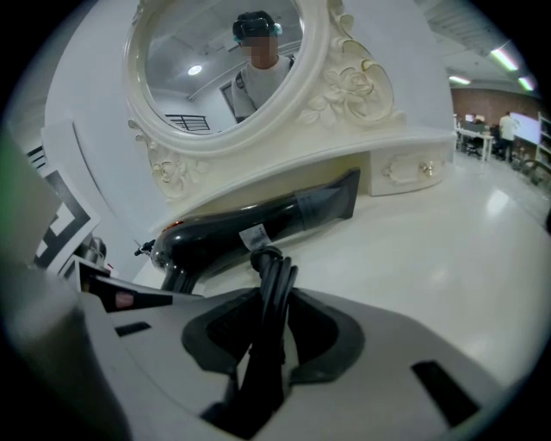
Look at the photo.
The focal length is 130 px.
Prompt: Need depth of the hair dryer at <250, 226> from the camera. (Unit: centimetres)
Response: Roughly 12.6 centimeters.

Prompt: What distance separates point <375, 202> from the camera, in centimetres?
Response: The camera is 16.6 centimeters from point <375, 202>.

Prompt: Taking 28 centimeters as the threshold, is point <326, 225> beyond it from the camera?
Response: no

Prompt: Depth of point <338, 121> from the viewer, in centimetres?
Response: I'd estimate 20.4 centimeters.

Prompt: Compute the depth of point <342, 184> in camera coordinates. (Unit: centimetres)
Response: Depth: 12.6 centimeters.

Prompt: Tell me the distance from the viewpoint to point <377, 145>. (Unit: centimetres)
Response: Looks like 12.1 centimeters.

Prompt: Based on this photo, what's the distance between point <377, 145> and point <374, 297>, in centimetres?
Response: Close to 16.5 centimeters.

